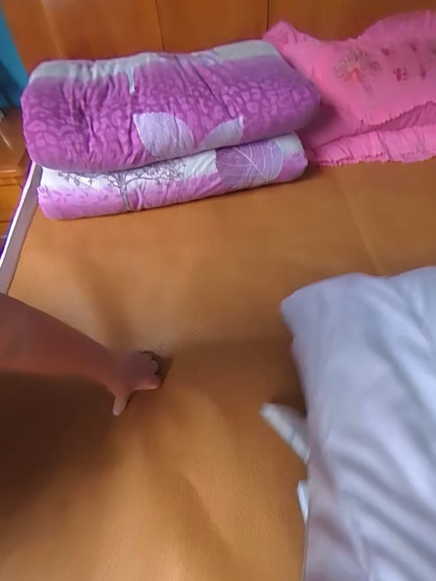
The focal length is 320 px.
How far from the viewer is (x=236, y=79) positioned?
690 millimetres

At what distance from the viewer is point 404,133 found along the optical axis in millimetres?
863

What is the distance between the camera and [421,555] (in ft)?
0.79

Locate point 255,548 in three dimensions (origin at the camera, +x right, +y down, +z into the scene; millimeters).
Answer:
(52, 361, 444)

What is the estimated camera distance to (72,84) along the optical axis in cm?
69.6

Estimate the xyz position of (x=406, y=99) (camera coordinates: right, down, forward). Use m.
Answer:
(0.485, -0.490, 0.818)

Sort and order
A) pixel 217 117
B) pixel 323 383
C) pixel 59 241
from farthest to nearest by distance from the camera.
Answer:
pixel 59 241 → pixel 217 117 → pixel 323 383

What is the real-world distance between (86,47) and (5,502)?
1.15m

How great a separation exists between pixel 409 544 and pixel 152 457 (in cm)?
37.2

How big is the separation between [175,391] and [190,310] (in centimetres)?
16.5

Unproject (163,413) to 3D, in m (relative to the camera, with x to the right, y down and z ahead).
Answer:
(-0.094, 0.212, 0.550)

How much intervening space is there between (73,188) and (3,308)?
468mm

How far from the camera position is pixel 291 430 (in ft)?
1.63

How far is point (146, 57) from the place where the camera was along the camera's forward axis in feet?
2.56

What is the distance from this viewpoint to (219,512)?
1.551 feet

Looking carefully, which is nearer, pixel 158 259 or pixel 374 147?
pixel 158 259

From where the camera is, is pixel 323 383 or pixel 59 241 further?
pixel 59 241

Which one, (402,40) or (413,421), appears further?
(402,40)

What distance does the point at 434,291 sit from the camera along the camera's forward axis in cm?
43.5

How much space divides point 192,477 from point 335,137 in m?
0.86

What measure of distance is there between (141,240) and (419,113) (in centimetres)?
79.0

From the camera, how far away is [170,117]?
0.66m

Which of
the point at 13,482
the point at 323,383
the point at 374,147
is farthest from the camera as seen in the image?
the point at 374,147
